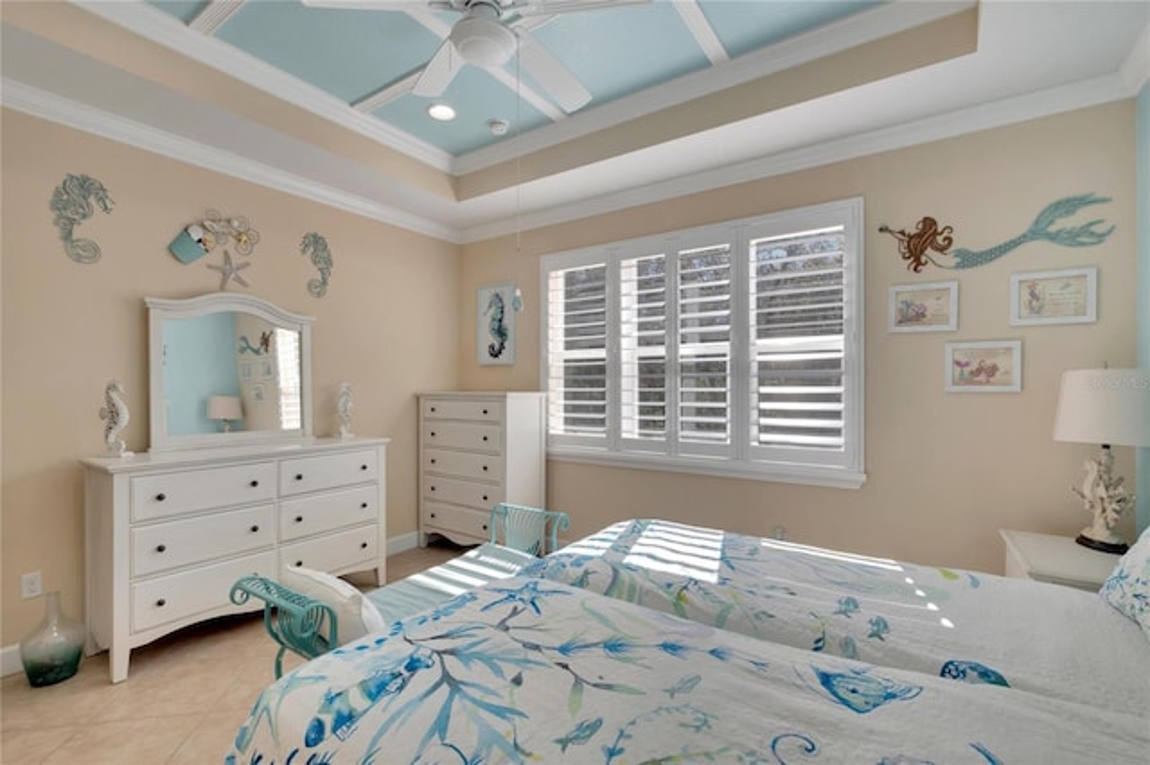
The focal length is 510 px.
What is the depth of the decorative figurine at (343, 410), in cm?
359.8
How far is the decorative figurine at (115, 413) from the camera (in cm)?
257.4
